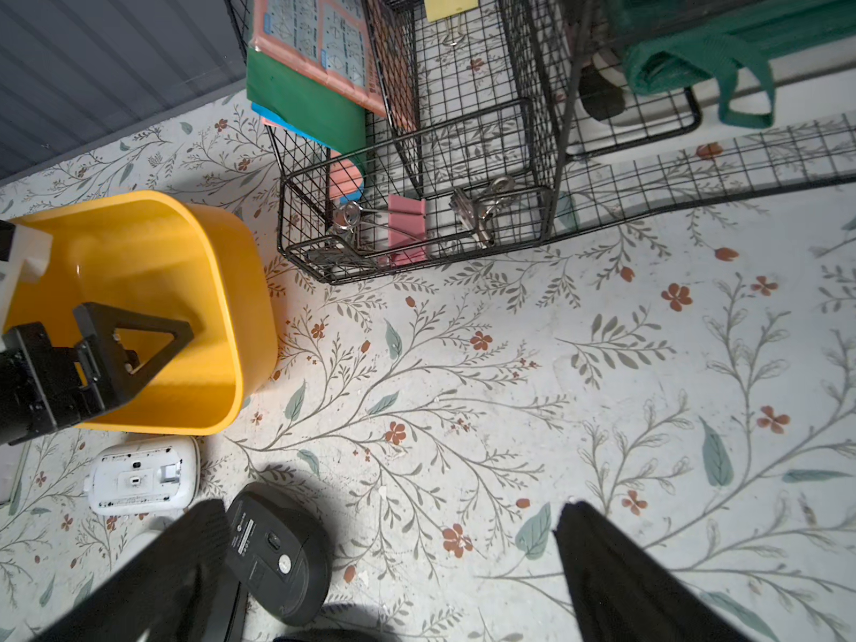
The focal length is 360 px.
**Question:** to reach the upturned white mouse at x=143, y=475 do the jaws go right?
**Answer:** no

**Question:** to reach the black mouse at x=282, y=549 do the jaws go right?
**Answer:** no

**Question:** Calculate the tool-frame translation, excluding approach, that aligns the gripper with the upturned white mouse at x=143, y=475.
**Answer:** Move 8.4 in to the left and 6.3 in down.

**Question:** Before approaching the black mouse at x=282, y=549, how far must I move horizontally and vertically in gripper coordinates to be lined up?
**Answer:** The sideways and vertical offset from the gripper's axis to the black mouse at x=282, y=549 is 3.1 in to the left and 6.0 in down.

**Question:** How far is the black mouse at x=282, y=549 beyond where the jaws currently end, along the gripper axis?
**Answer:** The black mouse at x=282, y=549: 3.5 in.

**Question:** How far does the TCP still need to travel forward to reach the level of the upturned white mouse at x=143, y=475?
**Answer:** About 5.9 in along the axis.

